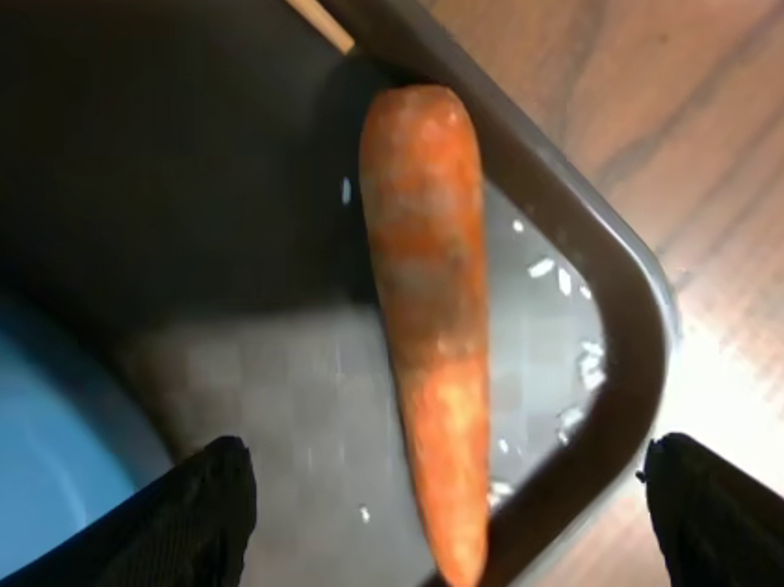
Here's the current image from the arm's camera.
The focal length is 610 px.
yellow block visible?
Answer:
no
Give the pixel coordinates of the dark serving tray. If something is missing from the image, reply "can't see it".
Answer:
(638,298)
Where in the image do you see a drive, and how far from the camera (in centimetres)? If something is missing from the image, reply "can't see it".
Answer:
can't see it
How far forward is the small carrot at (428,327), measured from the fingertips along where the gripper points? A rough figure will do. If something is missing from the image, reply "can't see it".
Answer:
Along where the gripper points, the separation between its tips and the small carrot at (428,327) is 4 cm.
